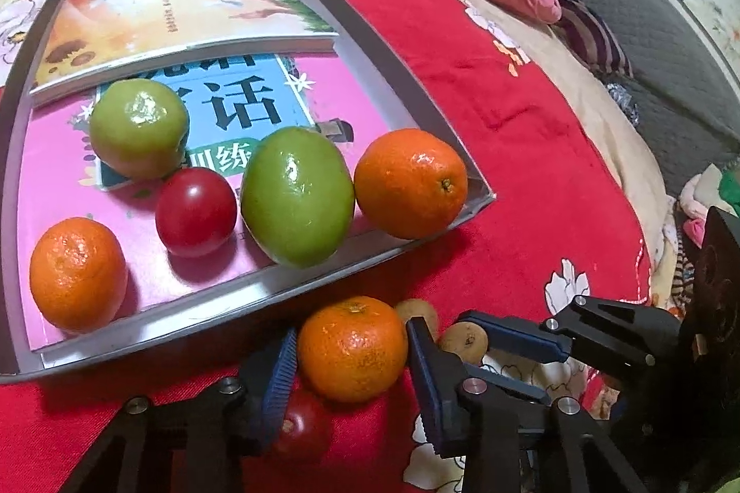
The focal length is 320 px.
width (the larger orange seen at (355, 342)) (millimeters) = 38
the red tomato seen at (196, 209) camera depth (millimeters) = 95
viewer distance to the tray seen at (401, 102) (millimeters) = 184
